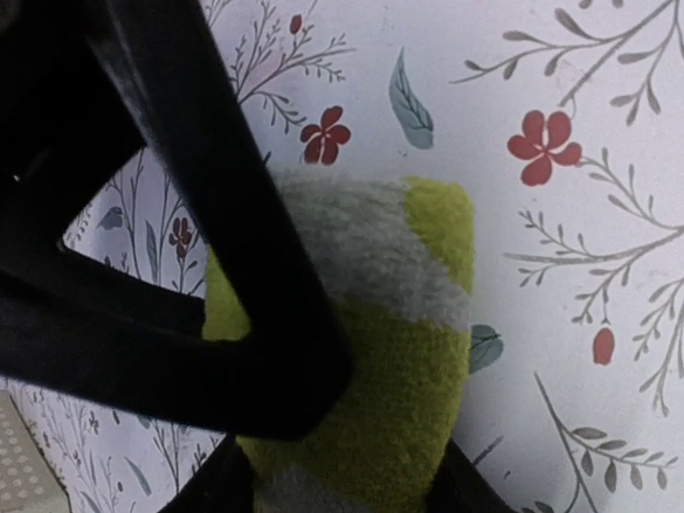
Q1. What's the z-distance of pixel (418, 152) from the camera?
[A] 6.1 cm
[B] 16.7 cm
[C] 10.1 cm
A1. [C]

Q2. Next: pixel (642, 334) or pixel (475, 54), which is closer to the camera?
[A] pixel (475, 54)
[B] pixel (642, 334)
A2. [B]

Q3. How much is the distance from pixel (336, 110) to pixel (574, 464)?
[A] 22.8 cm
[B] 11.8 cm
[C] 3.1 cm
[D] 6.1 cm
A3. [B]

